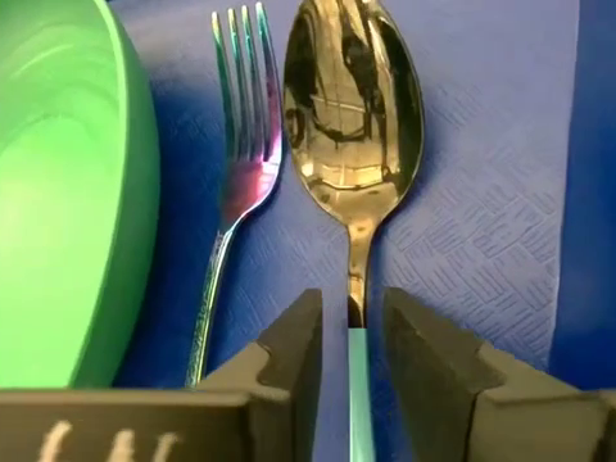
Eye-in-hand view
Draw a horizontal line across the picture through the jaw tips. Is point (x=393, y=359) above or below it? below
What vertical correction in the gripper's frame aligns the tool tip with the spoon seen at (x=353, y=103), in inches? up by 1.9 inches
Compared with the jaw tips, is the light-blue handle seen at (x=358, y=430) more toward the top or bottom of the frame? bottom
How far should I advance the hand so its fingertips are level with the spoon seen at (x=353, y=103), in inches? about 0.9 inches
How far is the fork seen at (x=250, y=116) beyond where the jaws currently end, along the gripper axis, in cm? about 5.3 centimetres
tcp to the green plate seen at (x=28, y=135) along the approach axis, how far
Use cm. about 11.9 centimetres
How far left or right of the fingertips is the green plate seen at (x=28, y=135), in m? left by 0.156 metres
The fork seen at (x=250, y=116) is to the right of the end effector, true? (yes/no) no
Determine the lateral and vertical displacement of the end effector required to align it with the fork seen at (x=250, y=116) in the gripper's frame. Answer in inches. left by 1.2 inches, then up by 1.7 inches
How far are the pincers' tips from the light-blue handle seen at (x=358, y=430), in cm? about 3.1 centimetres
